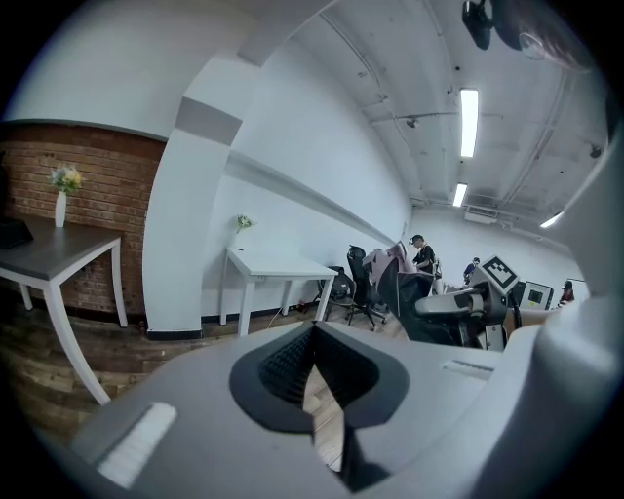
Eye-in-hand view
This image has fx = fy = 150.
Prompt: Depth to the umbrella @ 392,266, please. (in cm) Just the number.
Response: 24.0

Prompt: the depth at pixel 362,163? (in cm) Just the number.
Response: 194.6

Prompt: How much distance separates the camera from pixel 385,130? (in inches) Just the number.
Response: 79.7

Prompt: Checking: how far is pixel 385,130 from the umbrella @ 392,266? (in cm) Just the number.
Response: 300.7

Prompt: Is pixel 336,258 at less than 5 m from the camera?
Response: Yes

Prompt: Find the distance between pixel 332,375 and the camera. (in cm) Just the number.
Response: 8.0

